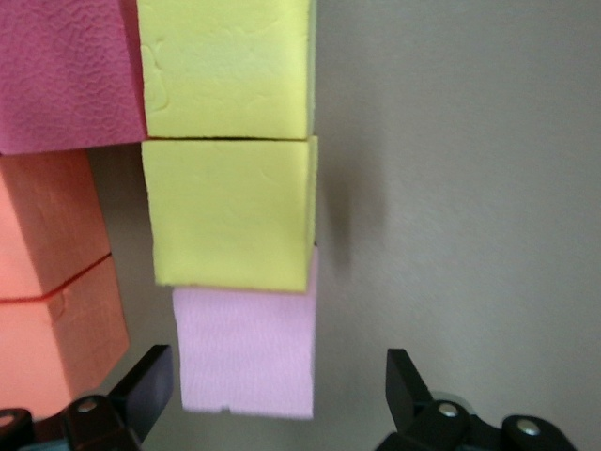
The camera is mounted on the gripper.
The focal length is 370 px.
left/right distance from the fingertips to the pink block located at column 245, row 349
left 0.6 in

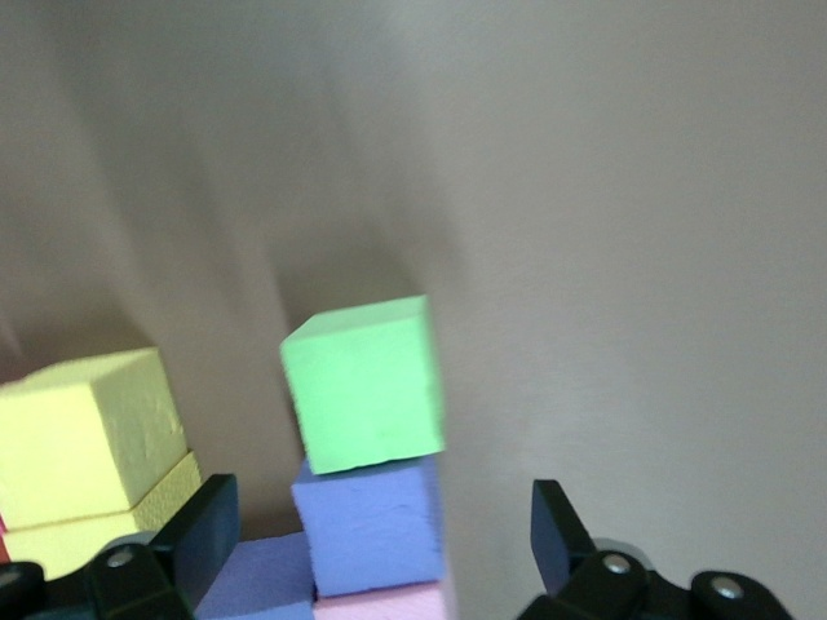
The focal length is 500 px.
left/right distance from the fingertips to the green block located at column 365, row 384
left 0.4 in

